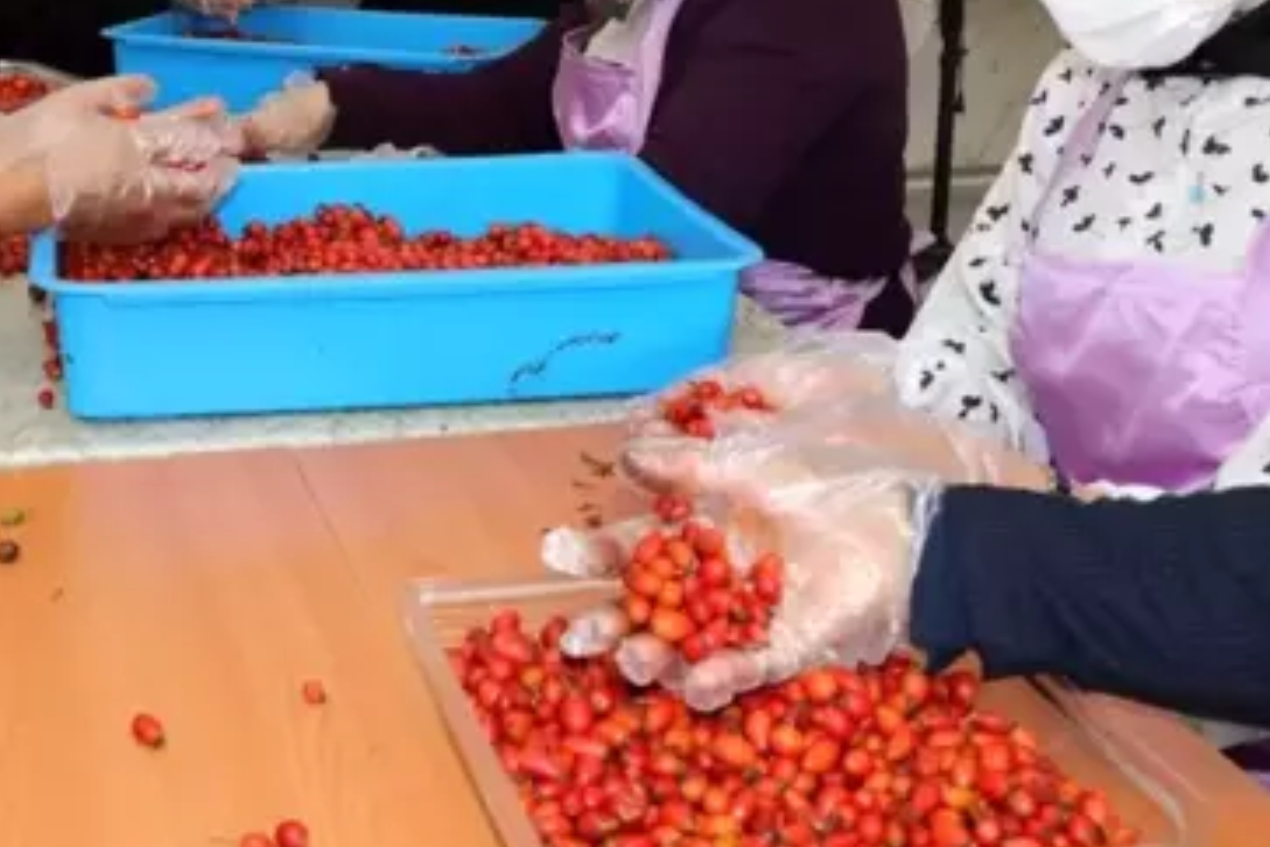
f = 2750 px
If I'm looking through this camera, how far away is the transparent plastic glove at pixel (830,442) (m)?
about 1.42m
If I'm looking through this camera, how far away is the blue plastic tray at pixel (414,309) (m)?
about 1.63m
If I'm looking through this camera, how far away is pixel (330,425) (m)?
about 1.66m
